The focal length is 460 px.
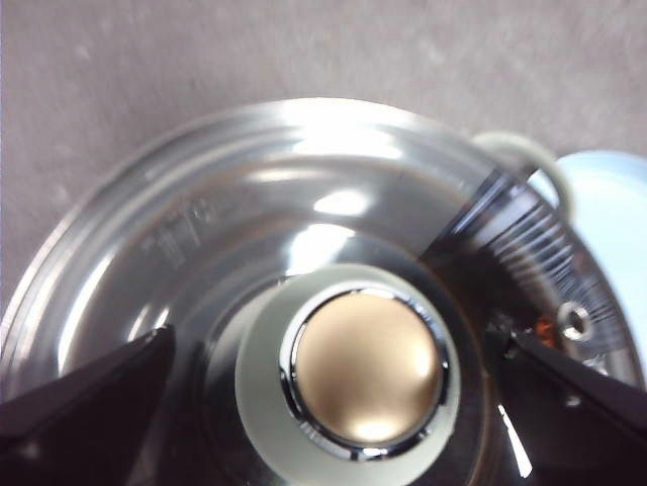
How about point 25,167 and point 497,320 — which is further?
point 25,167

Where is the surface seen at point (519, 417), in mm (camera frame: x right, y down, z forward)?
(43, 40, 105)

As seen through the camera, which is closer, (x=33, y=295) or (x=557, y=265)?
(x=33, y=295)

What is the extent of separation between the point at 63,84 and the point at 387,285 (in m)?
0.345

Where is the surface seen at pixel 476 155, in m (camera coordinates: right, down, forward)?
(0.069, -0.042, 0.218)

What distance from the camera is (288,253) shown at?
23.1 centimetres

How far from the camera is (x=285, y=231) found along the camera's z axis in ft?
0.760

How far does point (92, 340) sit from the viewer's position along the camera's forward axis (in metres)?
0.183

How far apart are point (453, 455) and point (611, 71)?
474 mm

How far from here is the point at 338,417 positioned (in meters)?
0.107

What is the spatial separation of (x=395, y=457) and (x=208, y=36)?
37.9cm

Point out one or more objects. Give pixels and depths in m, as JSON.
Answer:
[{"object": "knob", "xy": [369, 370], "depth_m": 0.109}]

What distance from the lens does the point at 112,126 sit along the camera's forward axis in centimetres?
35.0

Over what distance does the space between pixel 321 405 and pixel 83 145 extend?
0.316 meters

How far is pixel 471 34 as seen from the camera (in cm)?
42.4

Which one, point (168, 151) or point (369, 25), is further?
point (369, 25)

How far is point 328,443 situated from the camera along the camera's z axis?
110 millimetres

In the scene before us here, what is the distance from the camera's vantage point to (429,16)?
42.6 centimetres
